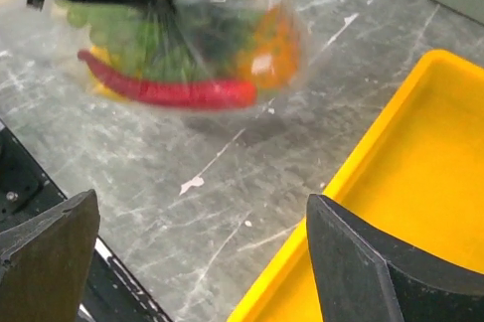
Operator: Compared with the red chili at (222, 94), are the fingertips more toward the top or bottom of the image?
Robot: bottom
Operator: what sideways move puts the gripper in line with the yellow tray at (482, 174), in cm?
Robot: right 28.9
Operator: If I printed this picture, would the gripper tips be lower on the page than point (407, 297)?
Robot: no
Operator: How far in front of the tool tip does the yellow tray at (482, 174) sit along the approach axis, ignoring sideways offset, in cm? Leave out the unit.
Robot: 19.5
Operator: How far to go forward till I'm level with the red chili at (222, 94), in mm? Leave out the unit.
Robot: 189
